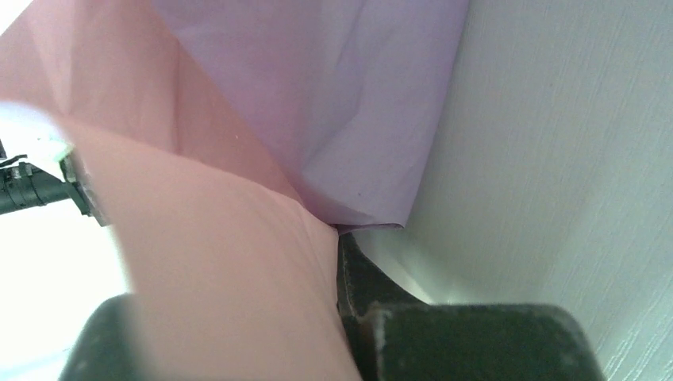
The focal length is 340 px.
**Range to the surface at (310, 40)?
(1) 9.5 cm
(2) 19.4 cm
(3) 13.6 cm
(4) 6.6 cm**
1

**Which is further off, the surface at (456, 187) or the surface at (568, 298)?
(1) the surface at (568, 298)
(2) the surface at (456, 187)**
2

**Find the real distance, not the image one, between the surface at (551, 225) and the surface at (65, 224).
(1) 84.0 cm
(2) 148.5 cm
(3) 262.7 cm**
1

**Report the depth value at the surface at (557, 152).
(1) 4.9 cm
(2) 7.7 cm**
2

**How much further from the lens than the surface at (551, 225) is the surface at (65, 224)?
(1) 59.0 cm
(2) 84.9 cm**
1

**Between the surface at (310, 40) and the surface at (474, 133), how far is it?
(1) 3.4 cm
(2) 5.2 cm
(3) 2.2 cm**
2

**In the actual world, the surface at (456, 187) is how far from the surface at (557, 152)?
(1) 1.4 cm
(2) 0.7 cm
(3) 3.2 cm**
3

